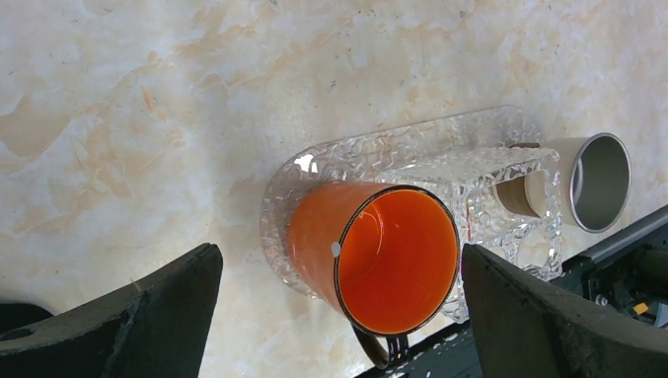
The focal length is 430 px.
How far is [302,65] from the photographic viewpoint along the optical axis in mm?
301

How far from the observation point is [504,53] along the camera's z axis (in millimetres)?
386

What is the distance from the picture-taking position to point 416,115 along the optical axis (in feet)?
1.146

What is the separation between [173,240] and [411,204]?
0.154 metres

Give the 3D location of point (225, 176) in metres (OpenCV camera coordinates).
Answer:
(-0.072, -0.008, 0.285)

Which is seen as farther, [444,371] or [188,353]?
[444,371]

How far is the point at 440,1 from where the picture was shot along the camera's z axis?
34.9cm

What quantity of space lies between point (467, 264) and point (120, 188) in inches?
8.26

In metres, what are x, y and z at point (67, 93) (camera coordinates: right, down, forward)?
(-0.150, -0.054, 0.241)

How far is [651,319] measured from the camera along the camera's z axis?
1.674ft

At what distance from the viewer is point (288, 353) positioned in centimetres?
31.7

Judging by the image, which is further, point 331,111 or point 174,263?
point 331,111

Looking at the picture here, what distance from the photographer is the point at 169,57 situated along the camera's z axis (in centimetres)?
26.3

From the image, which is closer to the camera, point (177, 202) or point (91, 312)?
point (91, 312)

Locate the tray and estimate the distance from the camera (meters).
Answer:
[275, 205], 0.301 meters

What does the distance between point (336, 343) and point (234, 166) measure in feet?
0.530

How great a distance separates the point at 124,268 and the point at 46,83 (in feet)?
0.375

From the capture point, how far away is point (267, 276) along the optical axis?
304 mm
